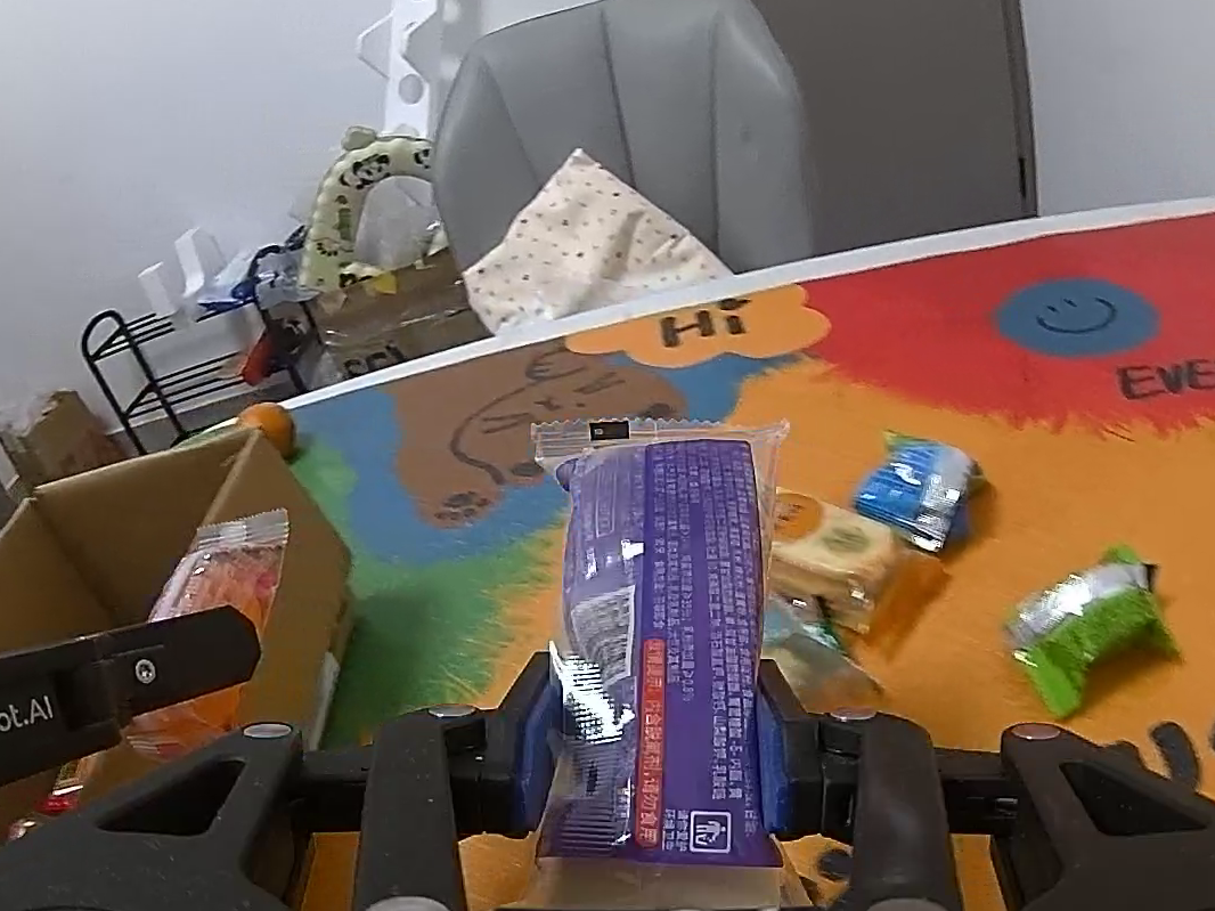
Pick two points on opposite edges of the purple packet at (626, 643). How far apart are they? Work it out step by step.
Physical size ≈ 3.3 cm
Endpoints: (553, 643), (758, 644)
Size in pixels = √((758 − 553)² + (644 − 643)²) = 205 px
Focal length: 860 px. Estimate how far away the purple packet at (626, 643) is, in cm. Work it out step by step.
Distance from the camera = focal length × physical size / size in pixels = 860 × 3.3 / 205 = 13.8 cm
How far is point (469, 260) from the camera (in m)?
1.03
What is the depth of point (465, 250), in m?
1.02
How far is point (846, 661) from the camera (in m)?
0.27
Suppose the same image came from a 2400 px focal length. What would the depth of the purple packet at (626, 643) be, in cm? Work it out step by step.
Distance from the camera = focal length × physical size / size in pixels = 2400 × 3.3 / 205 = 38.6 cm
